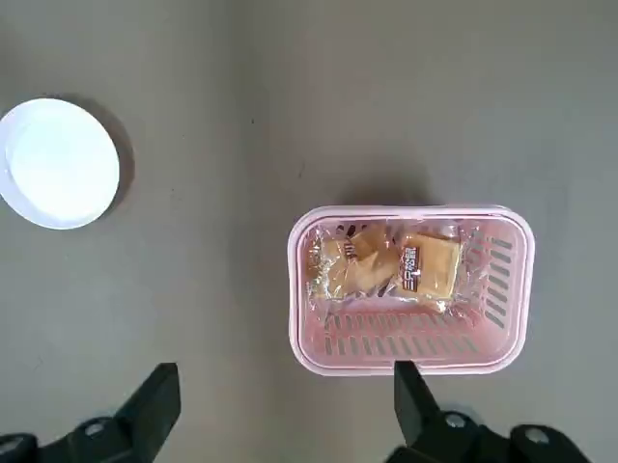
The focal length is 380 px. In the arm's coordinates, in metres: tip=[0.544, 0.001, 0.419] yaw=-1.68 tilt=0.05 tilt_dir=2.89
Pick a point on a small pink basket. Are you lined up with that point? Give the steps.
Small pink basket: at (361, 341)
Going straight down, the gripper lands at: (304, 243)
Offset right in the picture ≈ 0.072 m
Offset up in the picture ≈ -0.144 m
Picture right, in the arm's axes = (cos(yaw), sin(yaw)) = (cos(-1.68), sin(-1.68)) = (-0.109, -0.994)
Picture up, in the arm's axes = (-sin(yaw), cos(yaw)) = (0.994, -0.109)
Move = offset right × picture right + offset up × picture up = 0.072 × (-0.109, -0.994) + (-0.144) × (0.994, -0.109) = (-0.151, -0.056) m
Target = tip + move = (0.544, 0.001) + (-0.151, -0.056) = (0.393, -0.055) m
Distance to move = √((-0.151)² + (-0.056)²) = 0.161 m
Lined up (within 0.02 m)? 0.161 ≥ 0.02, so no
